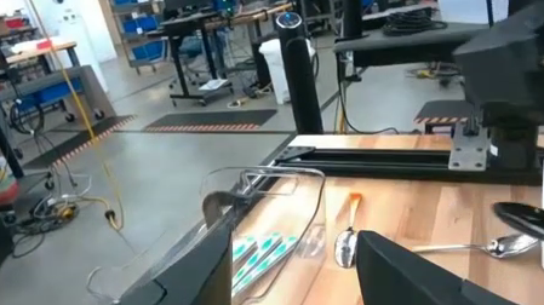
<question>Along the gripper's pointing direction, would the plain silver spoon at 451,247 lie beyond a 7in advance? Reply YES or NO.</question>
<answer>YES</answer>
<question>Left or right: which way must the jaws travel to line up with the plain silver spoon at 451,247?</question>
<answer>right</answer>
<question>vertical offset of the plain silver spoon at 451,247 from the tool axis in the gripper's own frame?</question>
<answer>down by 7.0in</answer>
